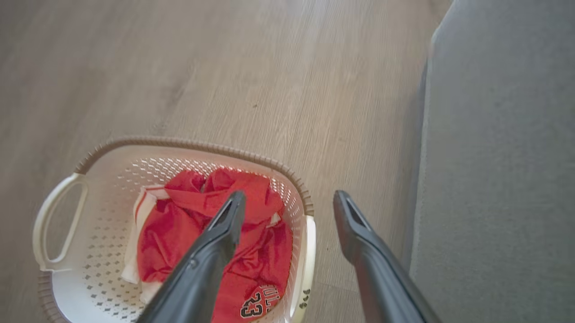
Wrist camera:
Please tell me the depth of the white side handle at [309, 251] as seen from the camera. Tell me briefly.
Around 8.7 inches.

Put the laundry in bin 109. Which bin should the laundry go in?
Bin 109.

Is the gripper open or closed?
The gripper is open.

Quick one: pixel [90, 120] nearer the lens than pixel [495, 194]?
no

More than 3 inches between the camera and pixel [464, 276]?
yes

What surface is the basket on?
The basket is on a wood-look floor.

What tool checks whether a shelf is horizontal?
A spirit level.

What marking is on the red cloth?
The number 23.

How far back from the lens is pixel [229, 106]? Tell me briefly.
About 17.7 inches from the camera.

